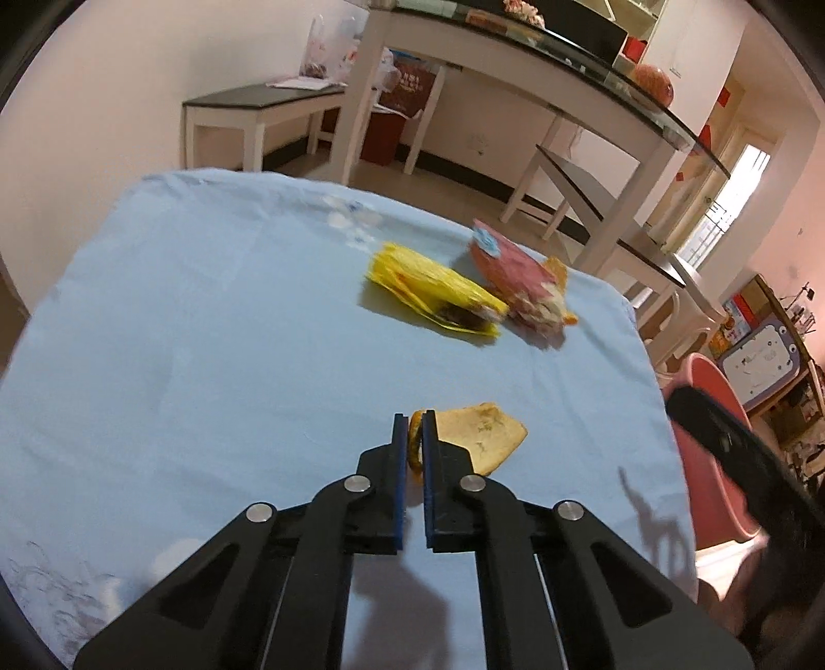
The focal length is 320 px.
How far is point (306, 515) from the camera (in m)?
0.066
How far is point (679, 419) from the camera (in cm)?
10.0
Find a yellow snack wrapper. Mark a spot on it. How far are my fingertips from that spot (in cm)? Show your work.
Where the fingertips would meet: pixel (413, 422), depth ≈ 13.1 cm
Yellow snack wrapper: pixel (425, 284), depth ≈ 19.3 cm
Forward = object depth − fingertip depth = 19.3 − 13.1 = 6.2 cm
Right of the fingertips ≈ 0.8 cm
Down from the fingertips ≈ -6.8 cm
Straight-line distance = √(forward² + right² + down²) = √(6.2² + 0.8² + (-6.8)²) = 9.2 cm
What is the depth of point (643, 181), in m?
0.452
